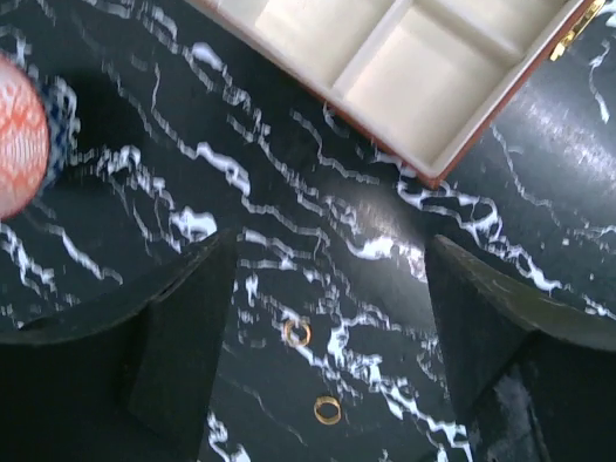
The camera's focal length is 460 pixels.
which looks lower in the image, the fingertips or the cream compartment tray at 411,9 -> The fingertips.
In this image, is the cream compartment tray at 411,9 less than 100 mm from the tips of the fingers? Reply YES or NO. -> NO.
